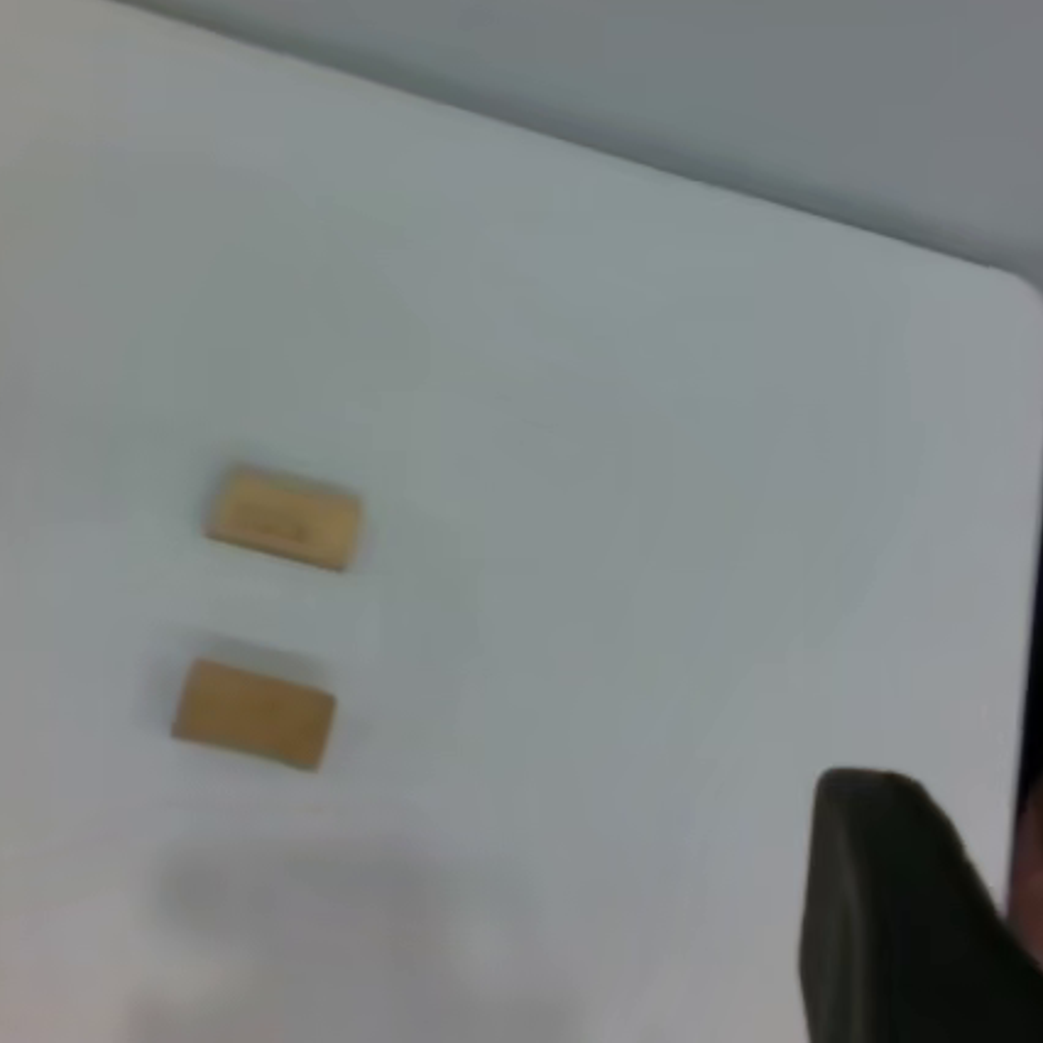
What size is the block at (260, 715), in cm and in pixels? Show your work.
True size ≈ 6.0 cm
Edges: (182, 696), (329, 733)
Size in pixels = √((329 − 182)² + (733 − 696)²) = 152 px
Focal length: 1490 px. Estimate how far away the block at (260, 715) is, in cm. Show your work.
Distance from the camera = focal length × true size / size in pixels = 1490 × 6.0 / 152 = 58.8 cm
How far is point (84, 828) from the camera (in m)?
0.595
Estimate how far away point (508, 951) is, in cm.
61.5
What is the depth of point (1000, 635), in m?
0.706
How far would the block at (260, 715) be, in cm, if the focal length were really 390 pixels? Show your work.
Distance from the camera = focal length × true size / size in pixels = 390 × 6.0 / 152 = 15.4 cm
